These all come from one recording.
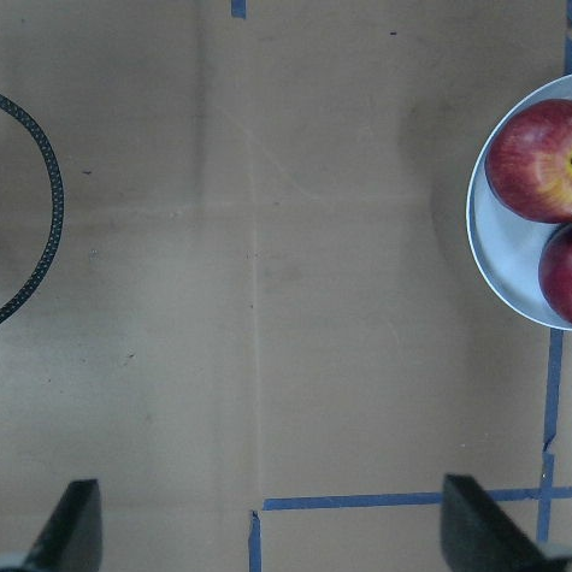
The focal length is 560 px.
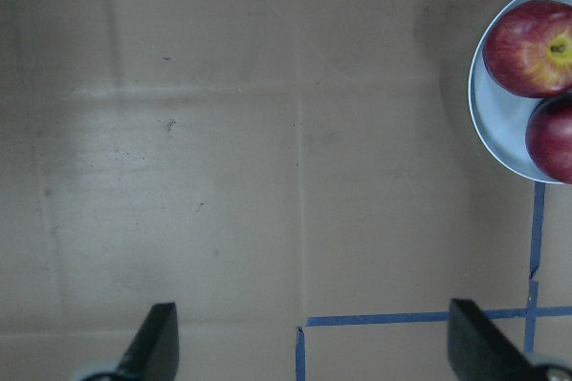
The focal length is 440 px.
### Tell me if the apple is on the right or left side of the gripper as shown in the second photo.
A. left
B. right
B

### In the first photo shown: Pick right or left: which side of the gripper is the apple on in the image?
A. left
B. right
B

